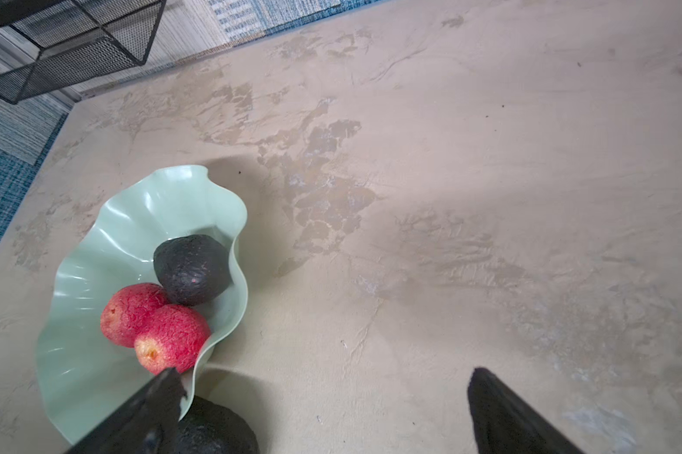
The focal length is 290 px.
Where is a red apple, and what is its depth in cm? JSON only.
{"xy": [174, 334], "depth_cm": 23.9}
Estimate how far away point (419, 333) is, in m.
0.220
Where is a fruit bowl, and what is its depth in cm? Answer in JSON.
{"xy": [91, 374], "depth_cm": 26.8}
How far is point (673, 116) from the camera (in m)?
0.216
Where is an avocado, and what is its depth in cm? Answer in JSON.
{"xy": [192, 258], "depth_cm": 25.5}
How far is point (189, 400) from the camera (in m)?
0.198
